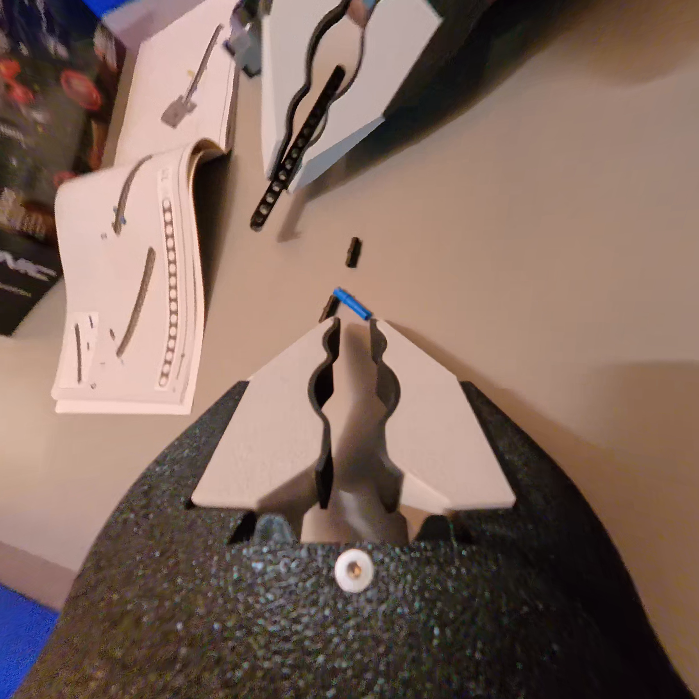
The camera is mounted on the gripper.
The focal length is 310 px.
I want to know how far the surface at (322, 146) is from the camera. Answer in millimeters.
163 millimeters.
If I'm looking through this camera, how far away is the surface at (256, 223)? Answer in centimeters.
17.2 centimeters.
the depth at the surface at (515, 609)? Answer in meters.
0.045 meters.
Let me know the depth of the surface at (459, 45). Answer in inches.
5.5 inches.
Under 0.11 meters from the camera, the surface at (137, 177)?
No.
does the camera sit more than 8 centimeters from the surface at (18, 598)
Yes.
